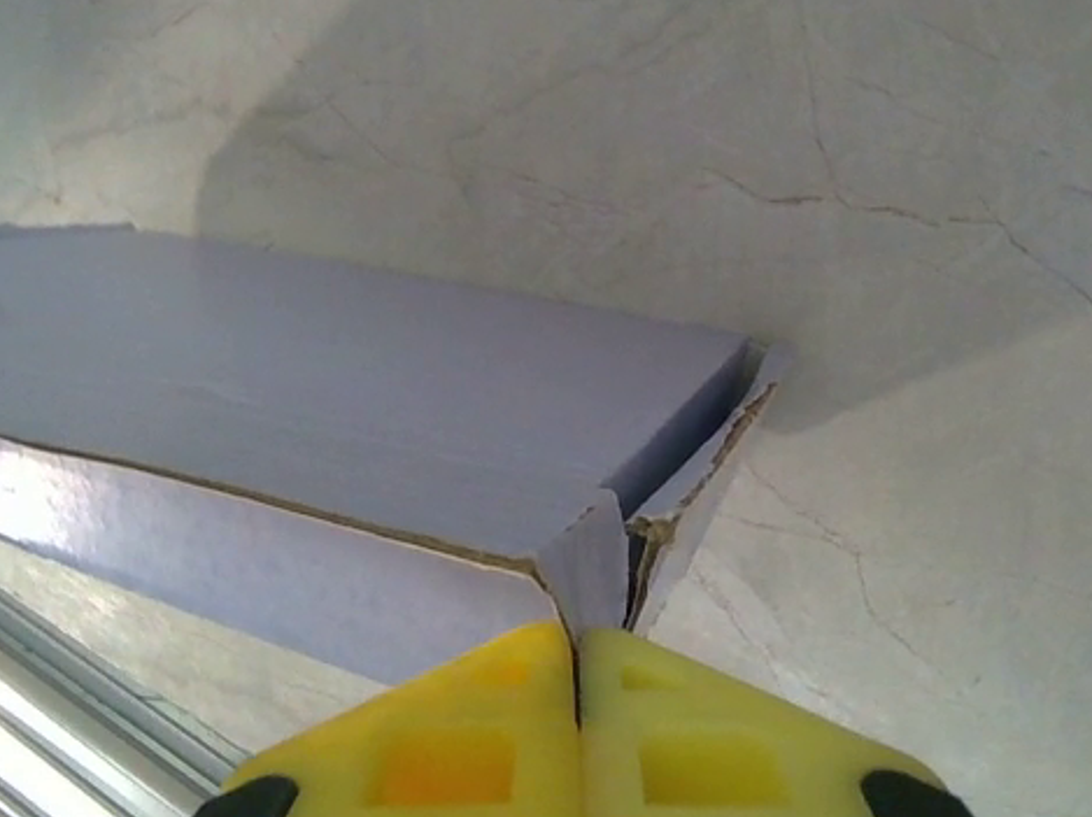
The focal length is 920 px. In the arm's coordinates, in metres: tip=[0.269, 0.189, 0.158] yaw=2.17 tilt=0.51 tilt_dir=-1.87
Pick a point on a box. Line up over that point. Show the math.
Box: at (369, 469)
Where the gripper would land: (764, 431)
Gap right in the image ≈ -0.032 m
Gap up in the image ≈ 0.017 m (measured parallel to the ground, though from here the point appears below the landing spot)
Image right, in the arm's axes = (cos(yaw), sin(yaw)) = (cos(2.17), sin(2.17)) = (-0.564, 0.826)
Image up, in the arm's axes = (-sin(yaw), cos(yaw)) = (-0.826, -0.564)
Move = gap right * image right + gap up * image up = -0.032 * (-0.564, 0.826) + 0.017 * (-0.826, -0.564) = (0.004, -0.036) m
Target = tip + move = (0.269, 0.189) + (0.004, -0.036) = (0.273, 0.153) m
Length of the move = sqrt(0.004^2 + (-0.036)^2) = 0.036 m
Lined up before the move (within 0.02 m)? 0.036 >= 0.02, so no
